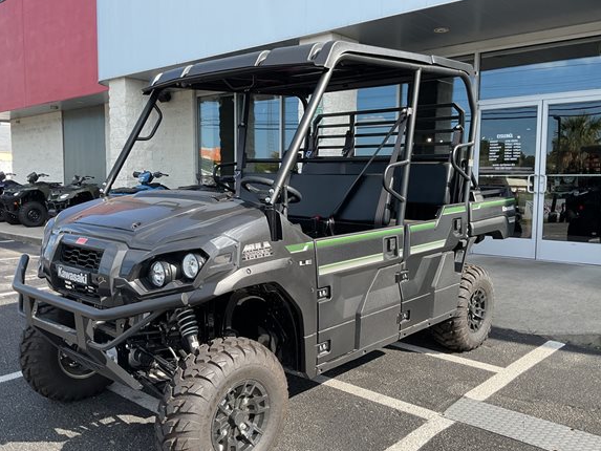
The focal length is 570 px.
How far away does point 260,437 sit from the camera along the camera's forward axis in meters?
2.89

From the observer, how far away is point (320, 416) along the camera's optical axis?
11.8 feet

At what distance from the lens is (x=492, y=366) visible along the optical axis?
4523mm

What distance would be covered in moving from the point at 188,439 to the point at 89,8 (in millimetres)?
13293

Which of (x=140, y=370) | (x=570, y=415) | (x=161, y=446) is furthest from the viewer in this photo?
(x=570, y=415)

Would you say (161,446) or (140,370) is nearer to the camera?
(161,446)

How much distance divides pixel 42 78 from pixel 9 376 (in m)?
13.2

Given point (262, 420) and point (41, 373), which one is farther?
point (41, 373)

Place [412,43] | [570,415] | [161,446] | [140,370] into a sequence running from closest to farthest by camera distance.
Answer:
[161,446] < [140,370] < [570,415] < [412,43]

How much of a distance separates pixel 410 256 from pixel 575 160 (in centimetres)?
566

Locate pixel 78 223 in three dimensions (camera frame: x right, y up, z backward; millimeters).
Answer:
(-1255, 9, -3238)

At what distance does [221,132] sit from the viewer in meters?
13.2

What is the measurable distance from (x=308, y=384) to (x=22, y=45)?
1582 centimetres

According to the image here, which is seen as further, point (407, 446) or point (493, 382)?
point (493, 382)

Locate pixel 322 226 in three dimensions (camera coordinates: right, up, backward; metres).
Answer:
(0.16, 0.00, -4.23)

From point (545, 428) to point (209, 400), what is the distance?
6.97ft

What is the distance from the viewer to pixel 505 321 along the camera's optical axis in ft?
18.4

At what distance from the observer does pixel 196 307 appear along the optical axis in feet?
10.4

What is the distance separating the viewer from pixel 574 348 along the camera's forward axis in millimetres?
4997

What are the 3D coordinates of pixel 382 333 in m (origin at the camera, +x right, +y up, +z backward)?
(0.52, -0.69, -3.66)

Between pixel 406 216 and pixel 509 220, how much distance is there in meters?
1.02

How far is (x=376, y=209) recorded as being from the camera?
161 inches

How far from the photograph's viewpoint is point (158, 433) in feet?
8.52
